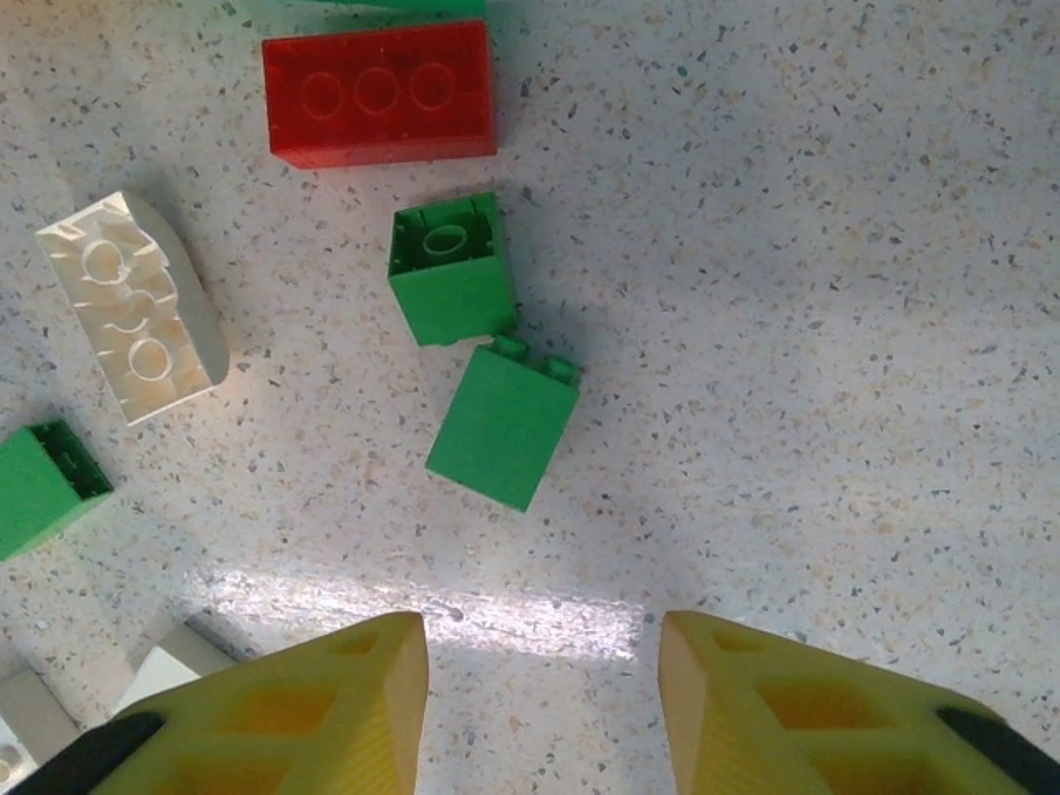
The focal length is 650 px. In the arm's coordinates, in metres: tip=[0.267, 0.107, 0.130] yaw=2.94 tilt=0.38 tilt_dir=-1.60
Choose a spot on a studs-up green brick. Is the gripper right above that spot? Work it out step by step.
Studs-up green brick: pixel (448, 265)
Going straight down, the gripper lands at: (565, 478)
Error right in the image ≈ -0.030 m
Error up in the image ≈ 0.065 m
Image right, in the arm's axes = (cos(yaw), sin(yaw)) = (cos(2.94), sin(2.94)) = (-0.980, 0.200)
Image up, in the arm's axes = (-sin(yaw), cos(yaw)) = (-0.200, -0.980)
Move = error right × image right + error up × image up = -0.030 × (-0.980, 0.200) + 0.065 × (-0.200, -0.980) = (0.016, -0.070) m
Target = tip + move = (0.267, 0.107) + (0.016, -0.070) = (0.283, 0.037) m
Length of the move = √(0.016² + (-0.070)²) = 0.072 m
Lined up (within 0.02 m)? 0.072 ≥ 0.02, so no
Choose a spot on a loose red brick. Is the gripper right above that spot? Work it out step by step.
Loose red brick: pixel (381, 91)
Going straight down, the gripper lands at: (565, 478)
Error right in the image ≈ -0.049 m
Error up in the image ≈ 0.116 m
Image right, in the arm's axes = (cos(yaw), sin(yaw)) = (cos(2.94), sin(2.94)) = (-0.980, 0.200)
Image up, in the arm's axes = (-sin(yaw), cos(yaw)) = (-0.200, -0.980)
Move = error right × image right + error up × image up = -0.049 × (-0.980, 0.200) + 0.116 × (-0.200, -0.980) = (0.025, -0.123) m
Target = tip + move = (0.267, 0.107) + (0.025, -0.123) = (0.292, -0.016) m
Length of the move = √(0.025² + (-0.123)²) = 0.126 m
Lined up (within 0.02 m)? 0.126 ≥ 0.02, so no
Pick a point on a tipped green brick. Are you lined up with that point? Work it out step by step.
Tipped green brick: pixel (502, 426)
Going straight down, the gripper lands at: (565, 478)
Error right in the image ≈ -0.016 m
Error up in the image ≈ 0.021 m
Image right, in the arm's axes = (cos(yaw), sin(yaw)) = (cos(2.94), sin(2.94)) = (-0.980, 0.200)
Image up, in the arm's axes = (-sin(yaw), cos(yaw)) = (-0.200, -0.980)
Move = error right × image right + error up × image up = -0.016 × (-0.980, 0.200) + 0.021 × (-0.200, -0.980) = (0.011, -0.024) m
Target = tip + move = (0.267, 0.107) + (0.011, -0.024) = (0.278, 0.083) m
Length of the move = √(0.011² + (-0.024)²) = 0.026 m
Lined up (within 0.02 m)? 0.026 ≥ 0.02, so no
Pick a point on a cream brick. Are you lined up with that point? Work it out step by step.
Cream brick: pixel (133, 307)
Going straight down, the gripper lands at: (565, 478)
Error right in the image ≈ -0.130 m
Error up in the image ≈ 0.057 m
Image right, in the arm's axes = (cos(yaw), sin(yaw)) = (cos(2.94), sin(2.94)) = (-0.980, 0.200)
Image up, in the arm's axes = (-sin(yaw), cos(yaw)) = (-0.200, -0.980)
Move = error right × image right + error up × image up = -0.130 × (-0.980, 0.200) + 0.057 × (-0.200, -0.980) = (0.116, -0.082) m
Target = tip + move = (0.267, 0.107) + (0.116, -0.082) = (0.383, 0.025) m
Length of the move = √(0.116² + (-0.082)²) = 0.142 m
Lined up (within 0.02 m)? 0.142 ≥ 0.02, so no
